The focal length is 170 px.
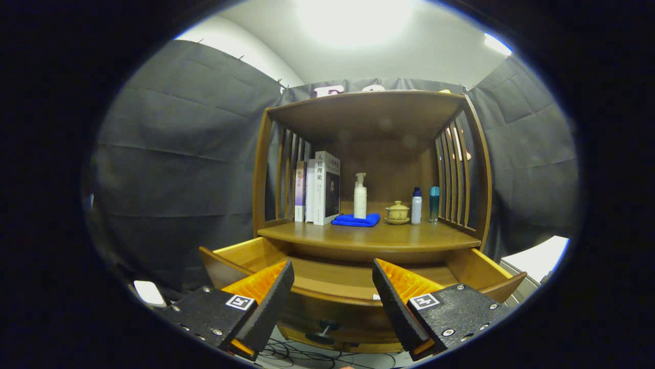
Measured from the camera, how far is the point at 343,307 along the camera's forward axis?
0.140 meters

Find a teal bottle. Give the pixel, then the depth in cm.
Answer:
[434,203], 48.7 cm

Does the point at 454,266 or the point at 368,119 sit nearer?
the point at 454,266

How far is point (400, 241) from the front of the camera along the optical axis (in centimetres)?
32.3

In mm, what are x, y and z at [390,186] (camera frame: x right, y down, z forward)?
(227, -23, 629)

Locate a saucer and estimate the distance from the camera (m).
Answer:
(397, 221), 0.490 m

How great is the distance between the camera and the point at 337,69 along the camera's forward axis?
1.596 meters

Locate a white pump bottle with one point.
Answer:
[360, 196]

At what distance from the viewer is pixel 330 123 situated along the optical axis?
507 millimetres

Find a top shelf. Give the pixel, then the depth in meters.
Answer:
[368, 105], 0.381 meters

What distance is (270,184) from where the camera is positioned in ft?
3.728

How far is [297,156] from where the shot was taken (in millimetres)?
593

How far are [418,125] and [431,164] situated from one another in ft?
0.670

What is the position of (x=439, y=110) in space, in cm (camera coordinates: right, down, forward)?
(29.6, -25.6, 33.8)

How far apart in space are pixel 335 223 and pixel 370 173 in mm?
274

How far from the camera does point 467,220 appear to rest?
0.319 m

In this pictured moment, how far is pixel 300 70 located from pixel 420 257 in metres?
2.597

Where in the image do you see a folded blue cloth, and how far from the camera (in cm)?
[356, 220], 50.5 cm

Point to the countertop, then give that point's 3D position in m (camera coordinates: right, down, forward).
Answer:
[368,237], at (0.086, 0.123, 0.376)

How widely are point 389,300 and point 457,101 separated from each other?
0.477 m

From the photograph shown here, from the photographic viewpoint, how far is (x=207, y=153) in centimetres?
76.7

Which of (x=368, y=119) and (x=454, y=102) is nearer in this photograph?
(x=454, y=102)

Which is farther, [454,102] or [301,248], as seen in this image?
[301,248]
